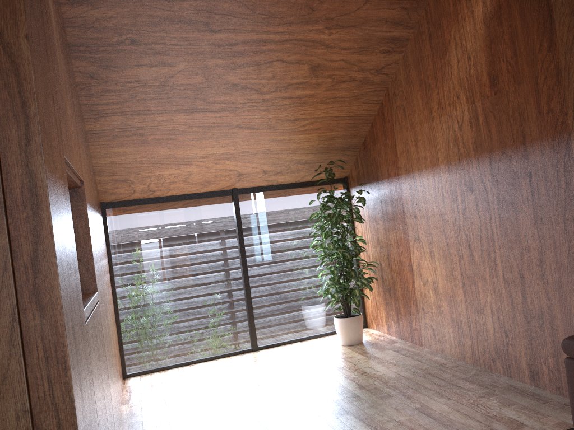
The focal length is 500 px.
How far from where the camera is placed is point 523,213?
289 centimetres

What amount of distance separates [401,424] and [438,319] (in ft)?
4.33

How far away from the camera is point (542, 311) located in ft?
9.32

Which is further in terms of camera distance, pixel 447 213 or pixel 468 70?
pixel 447 213

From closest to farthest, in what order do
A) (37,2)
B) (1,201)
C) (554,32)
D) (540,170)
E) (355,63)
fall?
(1,201)
(37,2)
(554,32)
(540,170)
(355,63)

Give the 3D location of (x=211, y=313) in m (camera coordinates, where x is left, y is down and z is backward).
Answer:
(0.78, 0.89, -4.63)

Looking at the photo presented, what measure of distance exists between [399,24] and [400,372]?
251 centimetres

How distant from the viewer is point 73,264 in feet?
6.16

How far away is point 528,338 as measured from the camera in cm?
297

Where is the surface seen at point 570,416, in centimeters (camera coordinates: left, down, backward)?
(-140, 101, -253)

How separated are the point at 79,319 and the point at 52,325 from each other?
0.40m

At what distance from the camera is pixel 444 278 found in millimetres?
3708

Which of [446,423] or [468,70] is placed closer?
[446,423]

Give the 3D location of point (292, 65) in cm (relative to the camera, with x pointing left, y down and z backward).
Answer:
(2, -112, -365)

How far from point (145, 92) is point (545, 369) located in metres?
3.11

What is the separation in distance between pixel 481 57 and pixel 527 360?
1863 mm

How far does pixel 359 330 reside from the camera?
4464mm

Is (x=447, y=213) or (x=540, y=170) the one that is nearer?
(x=540, y=170)

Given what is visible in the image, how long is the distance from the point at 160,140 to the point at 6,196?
8.28 feet

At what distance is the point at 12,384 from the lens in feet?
4.74

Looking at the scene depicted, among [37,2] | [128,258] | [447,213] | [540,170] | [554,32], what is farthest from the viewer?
[128,258]

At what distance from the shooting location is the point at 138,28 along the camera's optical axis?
3.06 metres

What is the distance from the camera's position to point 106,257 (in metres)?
4.22
